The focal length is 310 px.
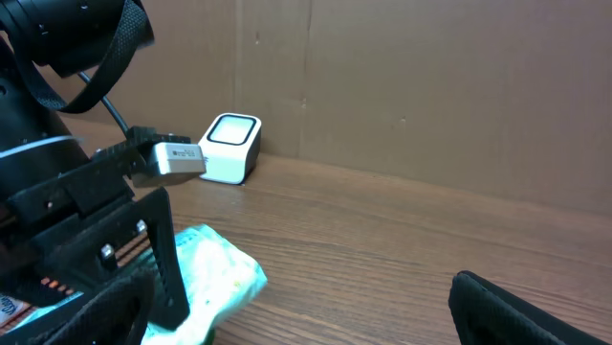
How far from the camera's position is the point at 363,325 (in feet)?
0.979

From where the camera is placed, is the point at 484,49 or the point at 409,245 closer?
the point at 409,245

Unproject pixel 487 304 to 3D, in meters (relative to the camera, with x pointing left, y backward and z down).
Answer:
(-0.045, -0.076, 0.033)

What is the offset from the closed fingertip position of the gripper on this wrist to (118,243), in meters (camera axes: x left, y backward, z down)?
(0.096, -0.065, 0.003)

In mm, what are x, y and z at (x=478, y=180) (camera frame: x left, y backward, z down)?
(-328, -577, 18)

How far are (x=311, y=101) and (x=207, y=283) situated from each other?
0.459m

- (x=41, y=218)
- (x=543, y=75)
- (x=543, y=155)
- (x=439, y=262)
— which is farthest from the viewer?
(x=543, y=155)

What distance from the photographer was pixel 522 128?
52.4cm

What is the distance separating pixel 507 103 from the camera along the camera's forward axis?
516mm

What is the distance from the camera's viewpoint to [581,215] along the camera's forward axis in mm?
541

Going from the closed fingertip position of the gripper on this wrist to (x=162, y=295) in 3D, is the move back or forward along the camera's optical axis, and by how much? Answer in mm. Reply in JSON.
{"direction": "forward", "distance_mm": 78}

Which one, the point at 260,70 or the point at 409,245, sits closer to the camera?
the point at 409,245

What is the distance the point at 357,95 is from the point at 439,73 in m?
0.143

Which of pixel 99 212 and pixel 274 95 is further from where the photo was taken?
pixel 274 95

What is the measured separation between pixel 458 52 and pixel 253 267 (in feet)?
1.598

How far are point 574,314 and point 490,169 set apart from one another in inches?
11.22

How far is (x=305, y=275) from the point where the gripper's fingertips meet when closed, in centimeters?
27.1

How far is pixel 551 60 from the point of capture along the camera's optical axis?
47.8cm

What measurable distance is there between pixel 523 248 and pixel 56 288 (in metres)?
0.519

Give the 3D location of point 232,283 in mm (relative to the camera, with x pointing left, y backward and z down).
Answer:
(46, -201, 73)

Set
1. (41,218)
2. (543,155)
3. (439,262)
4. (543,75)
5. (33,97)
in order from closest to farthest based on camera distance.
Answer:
1. (41,218)
2. (33,97)
3. (439,262)
4. (543,75)
5. (543,155)

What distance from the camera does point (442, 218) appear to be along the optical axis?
0.486 m

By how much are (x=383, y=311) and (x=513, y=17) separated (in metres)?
0.473

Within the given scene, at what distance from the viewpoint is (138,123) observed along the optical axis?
28.81 inches

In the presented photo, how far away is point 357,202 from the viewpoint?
0.510 meters

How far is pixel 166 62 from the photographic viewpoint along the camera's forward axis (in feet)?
2.134

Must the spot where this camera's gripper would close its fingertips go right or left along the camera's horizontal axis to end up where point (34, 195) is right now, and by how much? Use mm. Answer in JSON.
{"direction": "left", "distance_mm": 121}
